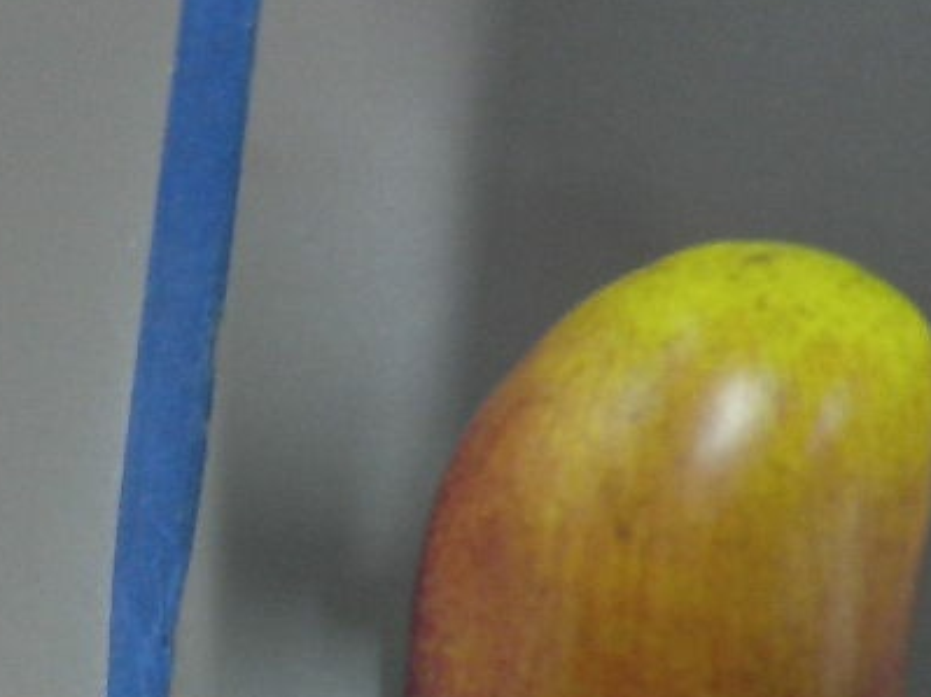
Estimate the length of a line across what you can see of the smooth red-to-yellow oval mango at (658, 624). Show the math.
Physical size: about 5.5 cm
Edges: (419, 594), (903, 655)
Size in the image = sqrt((903 - 419)^2 + (655 - 594)^2) = 488 px
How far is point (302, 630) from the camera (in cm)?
16.3
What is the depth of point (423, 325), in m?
0.15
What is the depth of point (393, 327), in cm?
15.5
